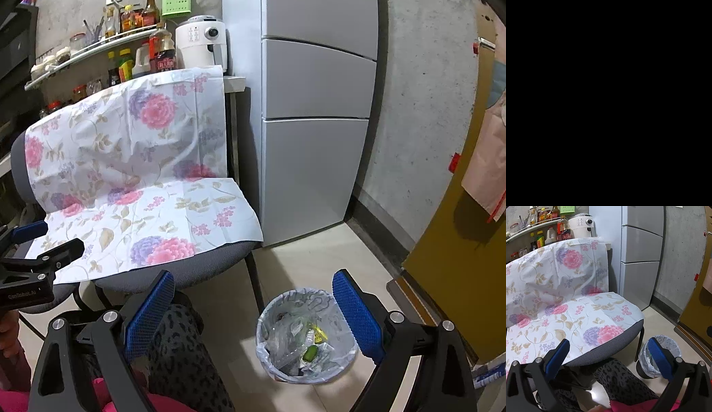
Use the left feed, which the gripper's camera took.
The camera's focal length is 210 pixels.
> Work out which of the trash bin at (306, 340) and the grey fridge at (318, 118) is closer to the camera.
The trash bin sits closer.
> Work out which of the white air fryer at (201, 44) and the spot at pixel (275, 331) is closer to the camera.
The spot at pixel (275, 331) sits closer.
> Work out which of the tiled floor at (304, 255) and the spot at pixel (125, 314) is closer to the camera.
The spot at pixel (125, 314) sits closer.
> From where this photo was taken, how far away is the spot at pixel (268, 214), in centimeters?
It's 87.0 cm away.
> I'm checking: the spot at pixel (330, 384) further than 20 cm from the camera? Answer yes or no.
Yes.
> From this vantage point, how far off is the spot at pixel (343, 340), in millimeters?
That's 466 mm.
